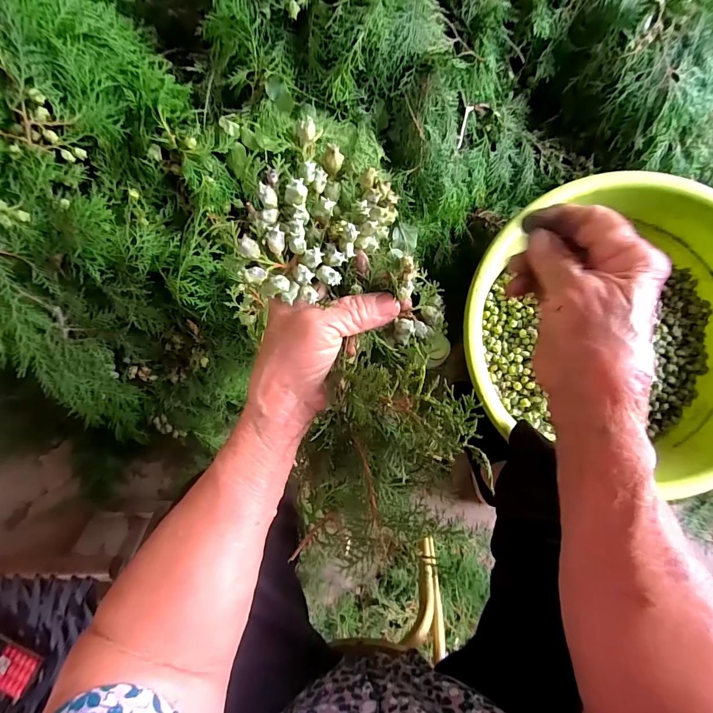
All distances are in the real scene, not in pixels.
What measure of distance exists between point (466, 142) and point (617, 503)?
1.890 feet

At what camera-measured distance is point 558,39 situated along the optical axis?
0.544 m

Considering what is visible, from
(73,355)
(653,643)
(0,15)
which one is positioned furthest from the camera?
(73,355)

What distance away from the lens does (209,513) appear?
0.223m

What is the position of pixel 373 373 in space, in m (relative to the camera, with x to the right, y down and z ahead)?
(0.011, 0.011, 0.224)

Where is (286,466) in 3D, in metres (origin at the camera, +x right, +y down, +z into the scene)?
(-0.048, 0.076, 0.247)

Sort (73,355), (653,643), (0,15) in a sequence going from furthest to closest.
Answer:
(73,355), (0,15), (653,643)

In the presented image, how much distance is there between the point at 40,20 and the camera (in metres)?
0.387

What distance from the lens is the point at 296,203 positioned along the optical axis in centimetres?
20.1

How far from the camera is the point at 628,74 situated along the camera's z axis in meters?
0.518

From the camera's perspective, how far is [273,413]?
0.721 ft

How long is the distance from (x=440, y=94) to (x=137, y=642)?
563 millimetres

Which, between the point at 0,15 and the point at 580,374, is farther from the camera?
the point at 0,15

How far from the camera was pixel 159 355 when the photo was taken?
558 millimetres

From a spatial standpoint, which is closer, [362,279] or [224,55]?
[362,279]

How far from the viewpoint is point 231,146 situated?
43.5cm

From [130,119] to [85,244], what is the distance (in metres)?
0.158

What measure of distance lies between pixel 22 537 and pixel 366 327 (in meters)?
0.895

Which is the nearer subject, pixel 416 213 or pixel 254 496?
pixel 254 496

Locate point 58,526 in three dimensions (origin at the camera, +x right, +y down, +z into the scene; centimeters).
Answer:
(-58.1, 33.3, 70.0)

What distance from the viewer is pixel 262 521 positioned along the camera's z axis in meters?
0.240

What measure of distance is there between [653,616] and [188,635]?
25.7 cm

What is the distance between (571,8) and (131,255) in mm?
712
